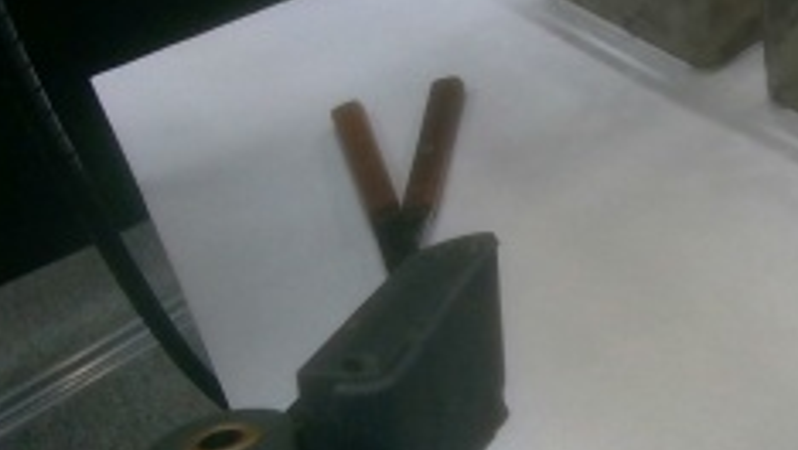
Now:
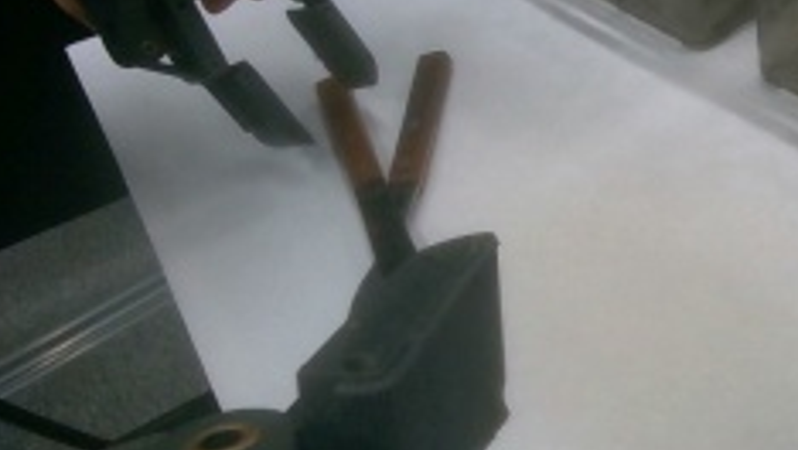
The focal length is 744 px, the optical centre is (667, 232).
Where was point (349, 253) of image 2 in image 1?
[365, 277]
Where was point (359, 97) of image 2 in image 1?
[375, 123]
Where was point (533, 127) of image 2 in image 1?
[544, 150]
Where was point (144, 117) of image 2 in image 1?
[167, 145]
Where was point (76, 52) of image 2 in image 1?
[100, 81]
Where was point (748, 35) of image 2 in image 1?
[755, 57]
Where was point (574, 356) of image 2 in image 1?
[586, 377]
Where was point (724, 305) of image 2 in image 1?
[734, 324]
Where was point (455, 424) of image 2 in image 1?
on the gripper
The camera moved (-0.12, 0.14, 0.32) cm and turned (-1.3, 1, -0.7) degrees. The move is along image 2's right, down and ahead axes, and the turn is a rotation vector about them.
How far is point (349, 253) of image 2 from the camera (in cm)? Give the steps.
Same point in image 1: (365, 277)
Lens distortion: small
Without the rotation = (365, 277) rotated by (1.3, -1, 0.7) degrees = (350, 257)
Shift in y = 257 - 253 = 4 px, too small to triangulate
Estimated depth: about 28.6 cm
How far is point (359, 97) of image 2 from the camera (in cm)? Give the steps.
Same point in image 1: (375, 123)
Lens distortion: small
Without the rotation = (375, 123) rotated by (1.3, -1, 0.7) degrees = (360, 101)
Shift in y = 101 - 97 = 4 px, too small to triangulate
Estimated depth: about 36.3 cm
